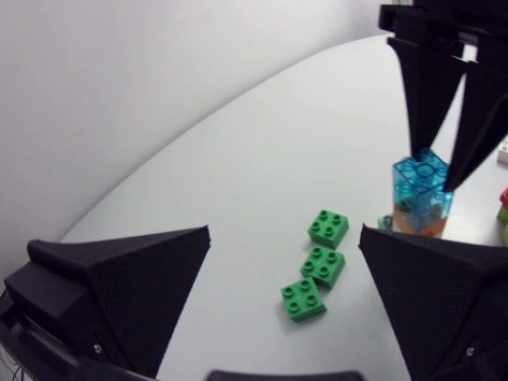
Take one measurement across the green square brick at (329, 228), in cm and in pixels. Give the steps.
True size ≈ 3.3 cm
Endpoints: (314, 220), (342, 236)
Apparent size = √((342 − 314)² + (236 − 220)²) = 32 px
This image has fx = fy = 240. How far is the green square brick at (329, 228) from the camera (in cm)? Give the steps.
Depth = focal length × true size / apparent size = 240 × 3.3 / 32 = 24.8 cm
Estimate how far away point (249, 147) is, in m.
0.452
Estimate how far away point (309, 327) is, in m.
0.183
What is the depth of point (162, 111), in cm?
59.6
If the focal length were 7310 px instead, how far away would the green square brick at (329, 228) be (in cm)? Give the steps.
Depth = focal length × true size / apparent size = 7310 × 3.3 / 32 = 753.8 cm
